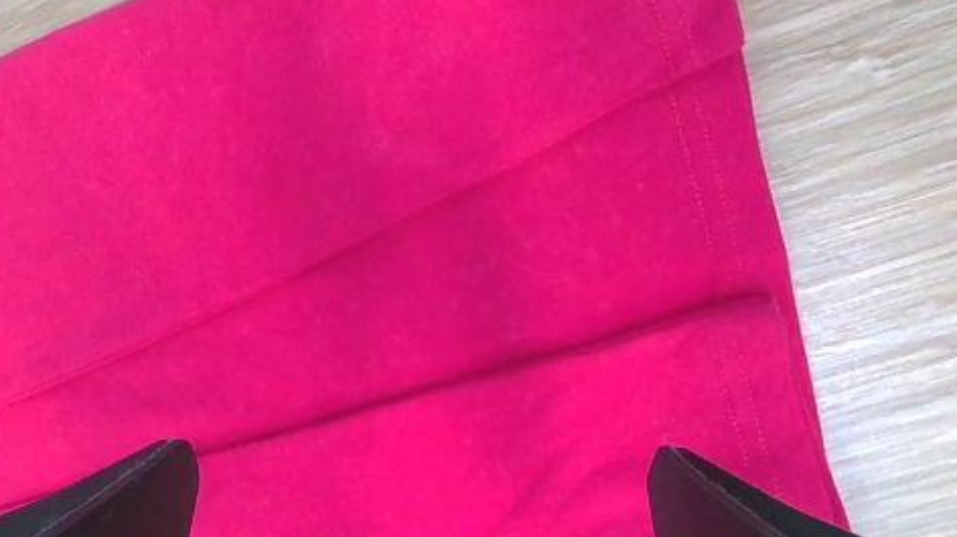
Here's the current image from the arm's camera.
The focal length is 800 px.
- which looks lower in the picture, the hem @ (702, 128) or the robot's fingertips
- the robot's fingertips
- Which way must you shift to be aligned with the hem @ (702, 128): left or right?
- right
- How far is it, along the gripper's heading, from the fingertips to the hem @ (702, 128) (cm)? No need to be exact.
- 13cm
